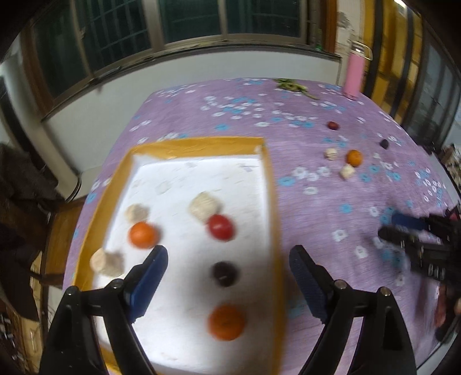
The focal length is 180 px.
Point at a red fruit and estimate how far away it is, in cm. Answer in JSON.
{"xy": [221, 229], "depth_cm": 18.3}
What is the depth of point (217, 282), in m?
0.160
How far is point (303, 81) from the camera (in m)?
0.530
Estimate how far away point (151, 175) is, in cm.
27.2
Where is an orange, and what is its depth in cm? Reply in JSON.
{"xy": [226, 322], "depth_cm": 12.3}
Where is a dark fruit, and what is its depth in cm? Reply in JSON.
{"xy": [224, 272], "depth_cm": 15.9}
